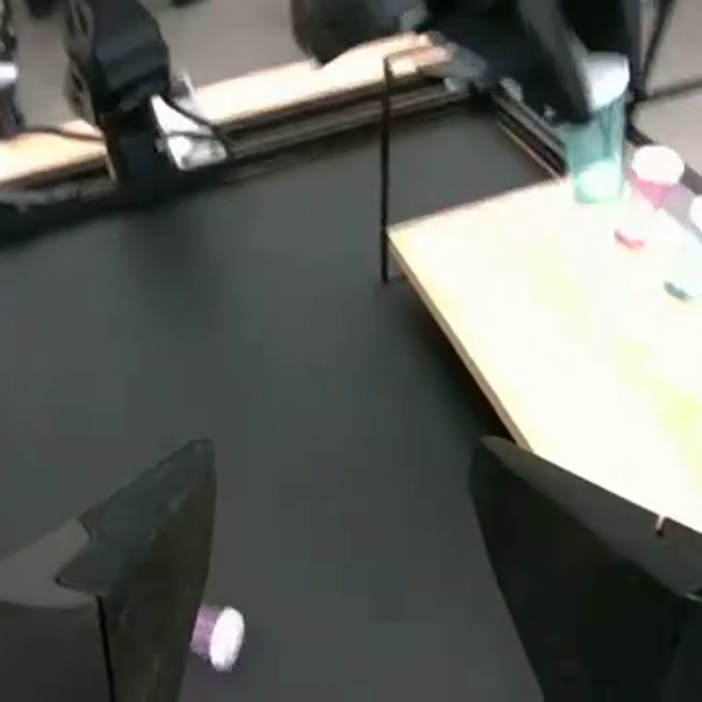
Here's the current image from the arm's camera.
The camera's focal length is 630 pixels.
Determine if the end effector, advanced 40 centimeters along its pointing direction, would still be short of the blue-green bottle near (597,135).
No.
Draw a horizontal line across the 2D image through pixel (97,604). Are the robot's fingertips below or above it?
Above.
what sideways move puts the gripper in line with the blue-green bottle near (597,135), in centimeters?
Right 12.3 centimeters.
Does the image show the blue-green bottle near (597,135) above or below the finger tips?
Above.
